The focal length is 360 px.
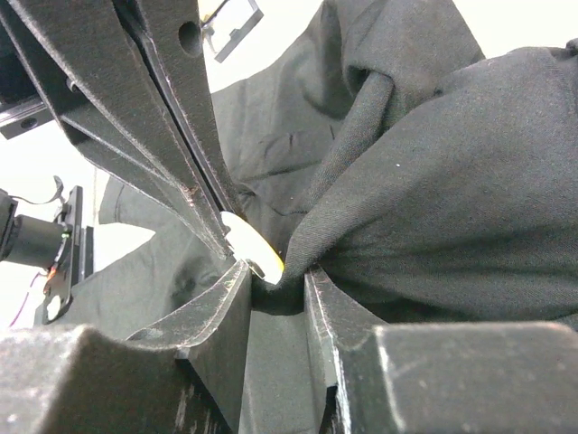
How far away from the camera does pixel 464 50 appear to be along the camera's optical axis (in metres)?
0.162

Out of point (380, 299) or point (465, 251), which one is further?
point (380, 299)

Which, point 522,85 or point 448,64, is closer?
point 522,85

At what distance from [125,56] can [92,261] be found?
1.305 feet

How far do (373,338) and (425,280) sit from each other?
0.117 m

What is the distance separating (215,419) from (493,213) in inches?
4.32

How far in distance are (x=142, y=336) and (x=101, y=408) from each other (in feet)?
0.112

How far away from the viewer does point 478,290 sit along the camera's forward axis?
13.9 cm

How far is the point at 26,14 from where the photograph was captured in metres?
0.078

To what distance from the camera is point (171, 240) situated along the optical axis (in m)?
0.322

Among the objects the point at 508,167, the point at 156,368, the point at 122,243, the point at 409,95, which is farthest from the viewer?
the point at 122,243

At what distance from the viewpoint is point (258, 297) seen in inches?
5.42

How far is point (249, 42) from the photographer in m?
0.350

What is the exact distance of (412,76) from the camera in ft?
0.492

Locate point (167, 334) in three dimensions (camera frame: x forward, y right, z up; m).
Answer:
(0.072, -0.025, -0.024)

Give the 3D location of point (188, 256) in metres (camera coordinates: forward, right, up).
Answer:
(0.276, -0.081, -0.029)

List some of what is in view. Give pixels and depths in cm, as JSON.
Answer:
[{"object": "brooch", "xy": [248, 242], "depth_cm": 13.1}]

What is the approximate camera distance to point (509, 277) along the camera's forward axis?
136mm
